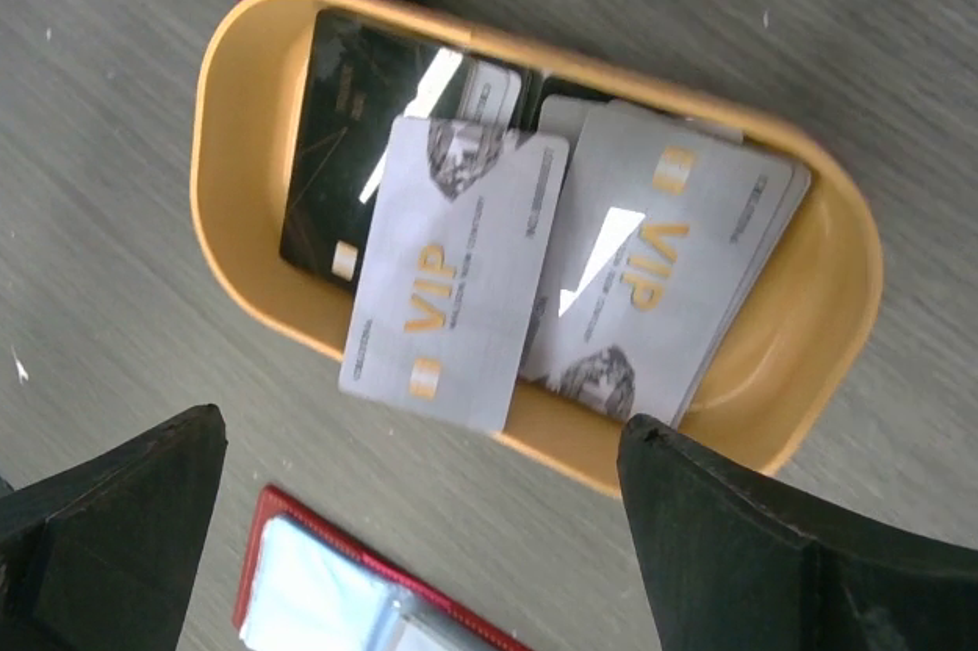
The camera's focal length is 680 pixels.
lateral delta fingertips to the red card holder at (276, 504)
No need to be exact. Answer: 0.07 m left or so.
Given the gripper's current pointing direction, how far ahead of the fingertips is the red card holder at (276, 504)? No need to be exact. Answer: 0.06 m in the pointing direction.
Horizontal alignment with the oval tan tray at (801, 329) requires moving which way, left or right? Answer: Should be right.
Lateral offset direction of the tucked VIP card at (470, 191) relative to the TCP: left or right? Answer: Should be right.
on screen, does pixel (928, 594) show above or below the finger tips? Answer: Pixel (928, 594) appears below the finger tips in the 2D image.
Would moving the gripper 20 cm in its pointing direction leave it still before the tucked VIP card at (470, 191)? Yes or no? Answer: No.
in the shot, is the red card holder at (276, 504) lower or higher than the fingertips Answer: In the shot, the red card holder at (276, 504) appears lower than the fingertips.
